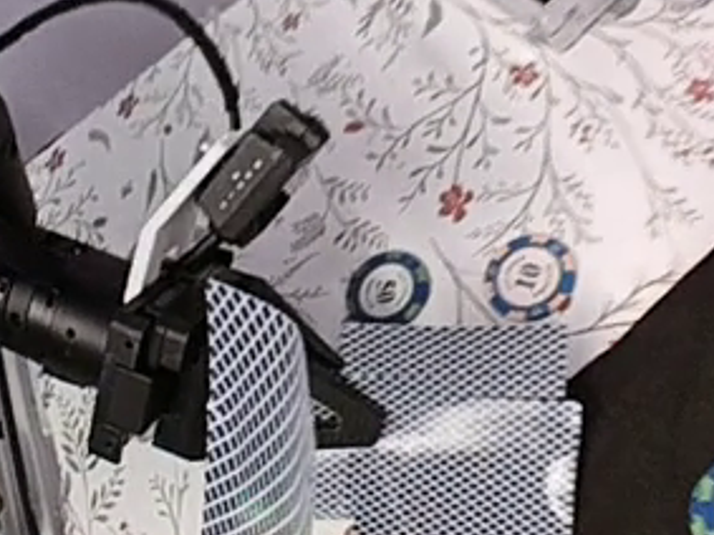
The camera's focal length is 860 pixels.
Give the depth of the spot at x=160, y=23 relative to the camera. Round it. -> roughly 59 cm
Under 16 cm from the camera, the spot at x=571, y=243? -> no
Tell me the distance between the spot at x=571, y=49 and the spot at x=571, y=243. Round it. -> roughly 11 cm
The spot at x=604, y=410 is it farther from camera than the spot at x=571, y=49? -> no
